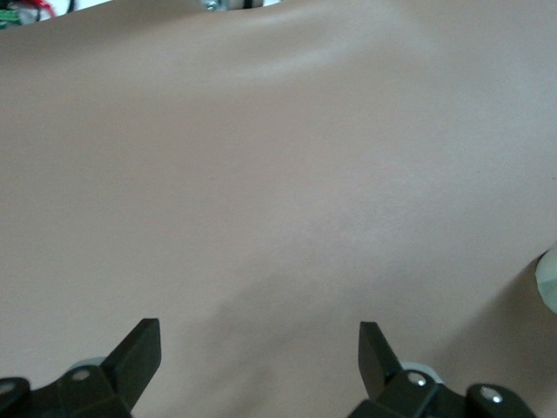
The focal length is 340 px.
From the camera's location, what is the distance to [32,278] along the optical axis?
0.225 metres

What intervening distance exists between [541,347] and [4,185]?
43.1 cm

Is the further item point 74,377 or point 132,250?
point 132,250

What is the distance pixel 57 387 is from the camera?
100 millimetres

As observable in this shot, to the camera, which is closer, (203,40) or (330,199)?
(330,199)

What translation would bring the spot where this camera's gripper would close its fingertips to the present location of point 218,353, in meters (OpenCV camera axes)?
(-0.033, 0.034, 0.066)

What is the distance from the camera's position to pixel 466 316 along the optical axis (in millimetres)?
269

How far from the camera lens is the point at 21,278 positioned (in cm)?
22.4

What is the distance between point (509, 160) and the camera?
12.94 inches

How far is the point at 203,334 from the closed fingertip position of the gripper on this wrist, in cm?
8.4

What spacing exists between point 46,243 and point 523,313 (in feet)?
1.226

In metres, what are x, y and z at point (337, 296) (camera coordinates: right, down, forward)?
(0.043, 0.064, 0.257)

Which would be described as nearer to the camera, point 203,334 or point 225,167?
point 203,334

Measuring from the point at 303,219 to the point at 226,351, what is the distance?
113 mm

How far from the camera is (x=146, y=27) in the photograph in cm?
30.6

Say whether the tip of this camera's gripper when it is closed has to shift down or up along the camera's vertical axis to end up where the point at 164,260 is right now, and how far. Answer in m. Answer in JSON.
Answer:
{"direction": "up", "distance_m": 0.027}

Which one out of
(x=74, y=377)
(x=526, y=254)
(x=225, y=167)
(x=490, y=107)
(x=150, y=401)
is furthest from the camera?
(x=490, y=107)

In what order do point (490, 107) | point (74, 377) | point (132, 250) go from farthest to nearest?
point (490, 107)
point (132, 250)
point (74, 377)

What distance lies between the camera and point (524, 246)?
300 mm

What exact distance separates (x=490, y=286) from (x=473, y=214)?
2.49 inches

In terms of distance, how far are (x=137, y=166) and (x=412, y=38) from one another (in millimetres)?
311

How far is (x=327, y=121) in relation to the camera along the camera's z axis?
30.7 centimetres

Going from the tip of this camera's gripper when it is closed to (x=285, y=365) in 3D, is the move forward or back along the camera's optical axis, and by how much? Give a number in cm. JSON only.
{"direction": "forward", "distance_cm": 7.0}

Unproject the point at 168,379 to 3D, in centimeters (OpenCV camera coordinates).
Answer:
(-7.4, 10.9, 22.0)

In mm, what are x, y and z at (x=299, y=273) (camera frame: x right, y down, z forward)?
(14, 46, 258)

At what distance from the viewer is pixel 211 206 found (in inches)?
10.33

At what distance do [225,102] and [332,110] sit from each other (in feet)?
0.318
